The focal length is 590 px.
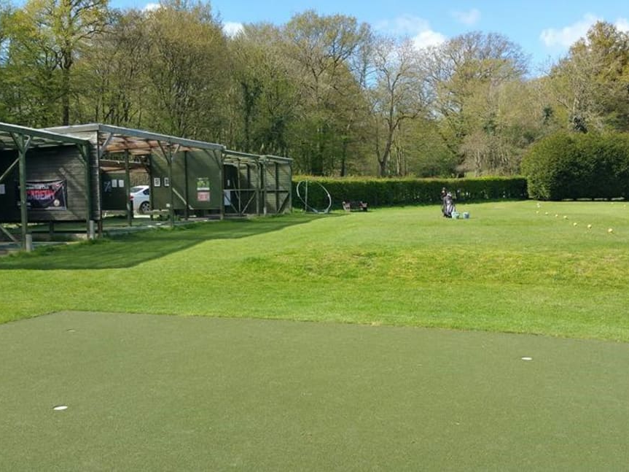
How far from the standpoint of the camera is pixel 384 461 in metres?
3.40

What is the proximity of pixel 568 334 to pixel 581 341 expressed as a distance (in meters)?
0.34

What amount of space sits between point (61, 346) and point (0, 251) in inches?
385

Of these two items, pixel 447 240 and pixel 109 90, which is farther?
pixel 109 90

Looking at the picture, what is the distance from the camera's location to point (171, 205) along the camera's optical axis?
21460 mm

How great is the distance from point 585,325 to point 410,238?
22.3 ft

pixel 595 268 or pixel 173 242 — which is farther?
pixel 173 242

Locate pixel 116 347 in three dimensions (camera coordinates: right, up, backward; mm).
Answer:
(-2048, -1152, -6171)

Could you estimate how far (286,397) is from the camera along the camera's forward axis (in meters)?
4.53

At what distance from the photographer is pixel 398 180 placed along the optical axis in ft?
140

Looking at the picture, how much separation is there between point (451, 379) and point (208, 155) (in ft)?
70.1

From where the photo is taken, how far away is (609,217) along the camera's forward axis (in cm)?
2174

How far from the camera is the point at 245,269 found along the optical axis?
1174 cm

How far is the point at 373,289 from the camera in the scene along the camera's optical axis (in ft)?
33.5

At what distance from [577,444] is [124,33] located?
39.0 meters

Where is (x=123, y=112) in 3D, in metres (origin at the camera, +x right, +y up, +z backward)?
(-12.91, 8.33, -40.38)

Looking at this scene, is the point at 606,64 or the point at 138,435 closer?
the point at 138,435

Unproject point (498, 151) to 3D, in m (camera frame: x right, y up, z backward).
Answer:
(17.15, 7.90, -54.99)

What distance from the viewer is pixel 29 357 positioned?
5.77 m

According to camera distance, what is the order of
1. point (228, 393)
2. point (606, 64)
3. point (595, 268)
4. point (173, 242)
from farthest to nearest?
point (606, 64), point (173, 242), point (595, 268), point (228, 393)

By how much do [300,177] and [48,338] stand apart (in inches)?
1165

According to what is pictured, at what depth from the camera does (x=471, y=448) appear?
356 cm

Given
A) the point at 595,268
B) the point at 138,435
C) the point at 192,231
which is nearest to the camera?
the point at 138,435
